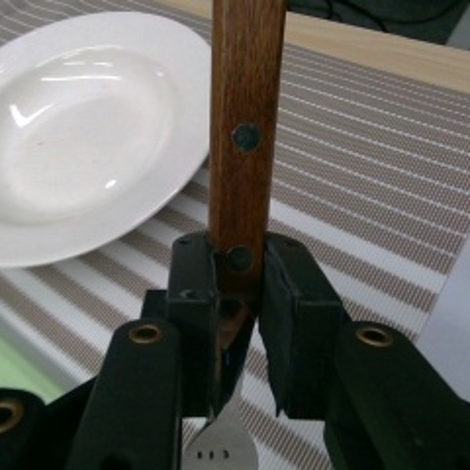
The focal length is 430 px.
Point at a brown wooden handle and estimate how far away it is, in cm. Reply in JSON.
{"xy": [247, 36], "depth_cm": 7.6}
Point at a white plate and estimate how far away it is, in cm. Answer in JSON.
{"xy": [59, 145], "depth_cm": 29.1}
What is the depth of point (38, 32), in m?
0.32
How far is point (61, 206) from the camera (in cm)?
26.3
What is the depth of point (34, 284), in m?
0.25
